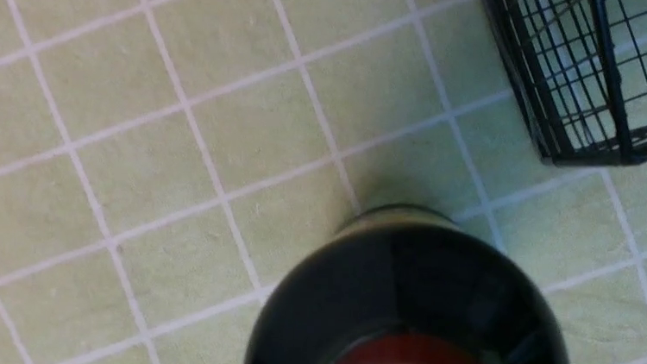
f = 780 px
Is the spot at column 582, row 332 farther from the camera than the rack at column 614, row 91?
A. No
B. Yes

B

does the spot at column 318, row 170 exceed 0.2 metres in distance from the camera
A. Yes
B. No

A

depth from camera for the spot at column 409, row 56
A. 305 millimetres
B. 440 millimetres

A

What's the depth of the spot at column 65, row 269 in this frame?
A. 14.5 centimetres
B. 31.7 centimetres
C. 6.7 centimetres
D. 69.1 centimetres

B

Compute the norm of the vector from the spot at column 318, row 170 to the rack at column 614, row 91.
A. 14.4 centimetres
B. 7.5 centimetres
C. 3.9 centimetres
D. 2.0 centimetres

A

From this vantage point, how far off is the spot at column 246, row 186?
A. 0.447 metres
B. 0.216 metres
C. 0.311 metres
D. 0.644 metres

C

